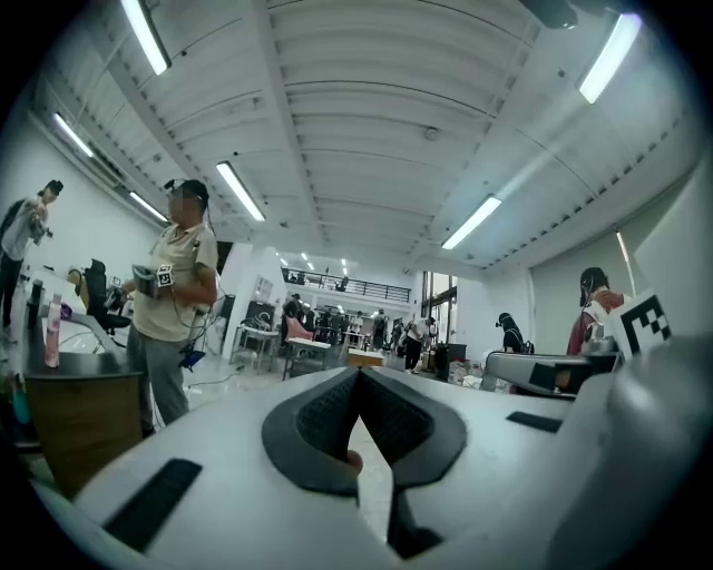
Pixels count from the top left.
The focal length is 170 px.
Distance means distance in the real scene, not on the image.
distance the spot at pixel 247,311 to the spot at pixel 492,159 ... 15 ft.
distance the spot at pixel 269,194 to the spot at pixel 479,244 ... 12 ft.
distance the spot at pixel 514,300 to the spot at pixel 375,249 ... 10 ft.
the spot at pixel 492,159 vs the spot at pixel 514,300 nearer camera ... The spot at pixel 492,159.
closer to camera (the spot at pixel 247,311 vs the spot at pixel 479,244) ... The spot at pixel 479,244.
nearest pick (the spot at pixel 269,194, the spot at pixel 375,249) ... The spot at pixel 269,194.
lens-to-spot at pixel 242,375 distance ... 7 ft.
